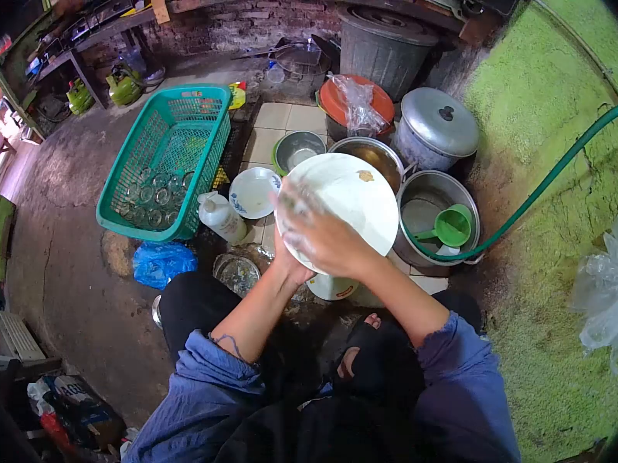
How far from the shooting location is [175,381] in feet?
0.790

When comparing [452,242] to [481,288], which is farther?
[452,242]

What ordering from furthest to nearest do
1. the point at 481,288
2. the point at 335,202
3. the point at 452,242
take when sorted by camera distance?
1. the point at 452,242
2. the point at 481,288
3. the point at 335,202

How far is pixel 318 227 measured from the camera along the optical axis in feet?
1.126

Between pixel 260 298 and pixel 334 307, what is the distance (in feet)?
1.750

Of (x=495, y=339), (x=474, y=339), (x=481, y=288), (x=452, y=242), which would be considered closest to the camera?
(x=474, y=339)

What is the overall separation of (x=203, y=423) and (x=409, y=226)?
884mm

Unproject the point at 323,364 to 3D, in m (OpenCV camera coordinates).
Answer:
(0.043, 0.417, 0.663)

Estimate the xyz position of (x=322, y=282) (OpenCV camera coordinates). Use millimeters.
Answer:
(48, 179, 826)

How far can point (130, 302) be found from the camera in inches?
28.19

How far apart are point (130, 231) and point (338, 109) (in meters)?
0.829

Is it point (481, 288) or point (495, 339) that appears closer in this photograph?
point (495, 339)

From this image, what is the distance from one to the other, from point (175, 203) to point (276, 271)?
1.778 feet

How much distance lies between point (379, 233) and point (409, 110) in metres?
0.554

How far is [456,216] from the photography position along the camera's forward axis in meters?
0.823

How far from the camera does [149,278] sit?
0.706m

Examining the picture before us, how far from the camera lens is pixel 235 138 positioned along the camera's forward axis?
0.914 m

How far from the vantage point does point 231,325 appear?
12.72 inches

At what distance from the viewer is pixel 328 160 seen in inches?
15.17

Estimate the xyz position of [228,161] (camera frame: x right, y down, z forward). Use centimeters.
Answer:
(-31.8, -27.5, 87.5)

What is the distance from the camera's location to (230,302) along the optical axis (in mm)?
375

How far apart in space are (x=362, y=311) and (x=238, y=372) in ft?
1.940

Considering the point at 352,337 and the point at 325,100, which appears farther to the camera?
the point at 325,100
